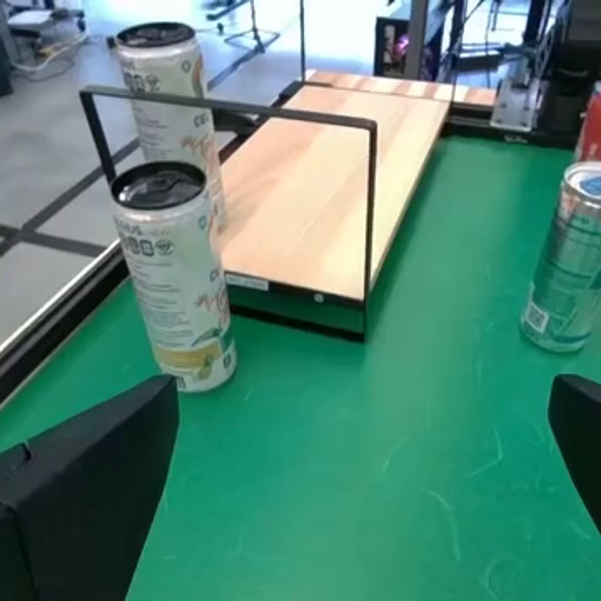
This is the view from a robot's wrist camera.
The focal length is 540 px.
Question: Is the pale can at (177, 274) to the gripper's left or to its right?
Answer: I'd say left.

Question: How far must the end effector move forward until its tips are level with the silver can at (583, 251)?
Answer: Close to 25.1 cm.

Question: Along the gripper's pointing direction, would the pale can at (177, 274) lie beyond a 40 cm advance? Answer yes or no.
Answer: no

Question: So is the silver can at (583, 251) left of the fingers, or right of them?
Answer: Right, no doubt.

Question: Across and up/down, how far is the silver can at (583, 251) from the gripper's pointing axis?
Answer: Go 16.6 cm right and 3.3 cm down.

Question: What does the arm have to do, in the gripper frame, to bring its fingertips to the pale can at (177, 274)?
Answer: Move the gripper 9.1 cm left, 3.5 cm down and 20.5 cm forward.

